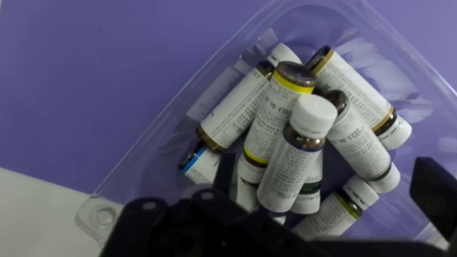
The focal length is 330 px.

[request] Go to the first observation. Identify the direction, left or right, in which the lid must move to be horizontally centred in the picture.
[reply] left
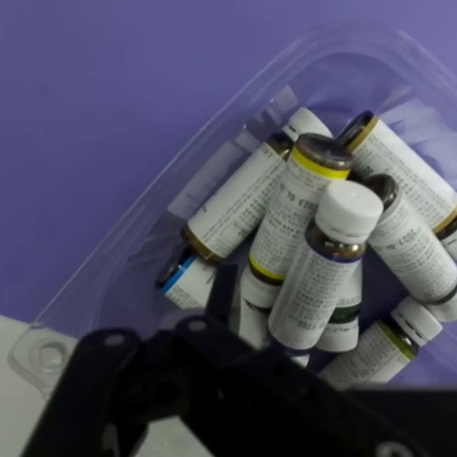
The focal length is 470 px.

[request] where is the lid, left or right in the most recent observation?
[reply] right
